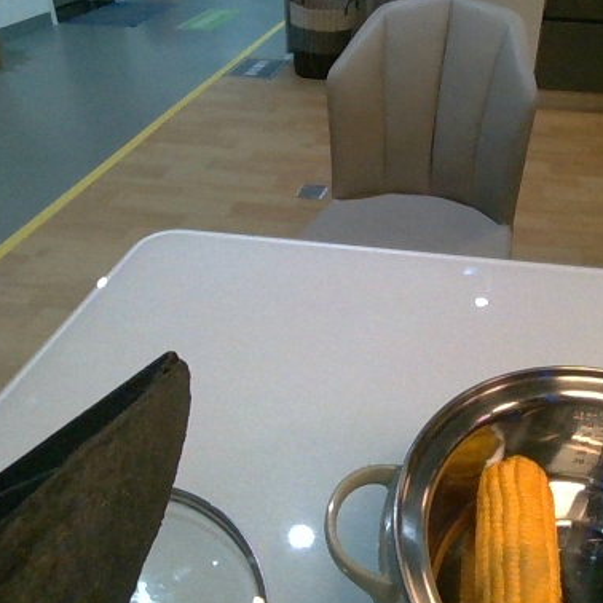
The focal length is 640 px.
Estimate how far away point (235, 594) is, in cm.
43.2
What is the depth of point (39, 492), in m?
0.068
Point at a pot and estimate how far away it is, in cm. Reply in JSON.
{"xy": [415, 468], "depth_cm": 35.1}
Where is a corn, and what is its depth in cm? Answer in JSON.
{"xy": [516, 547], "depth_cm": 34.0}
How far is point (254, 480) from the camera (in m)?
0.514
